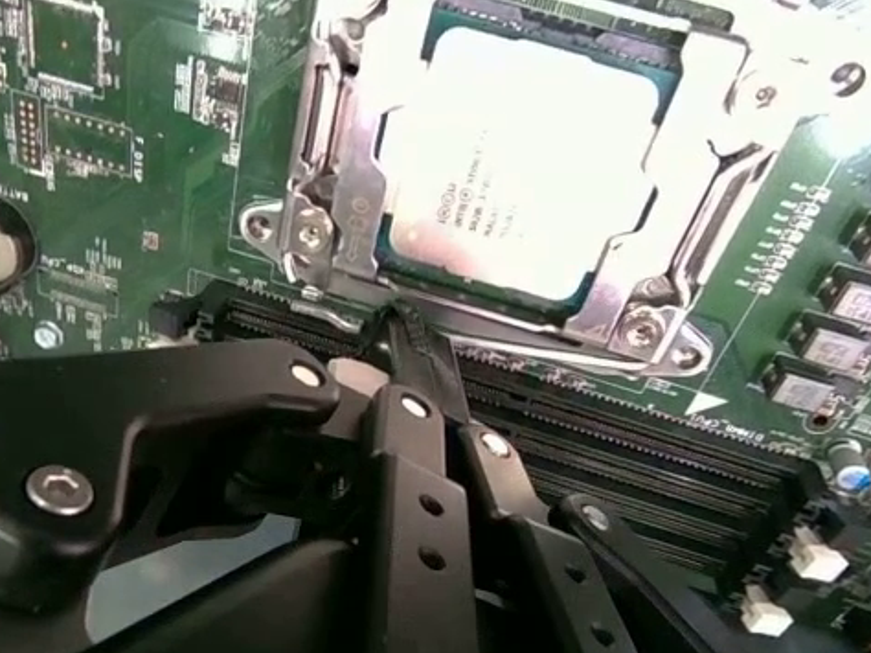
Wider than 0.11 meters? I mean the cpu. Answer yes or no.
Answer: No
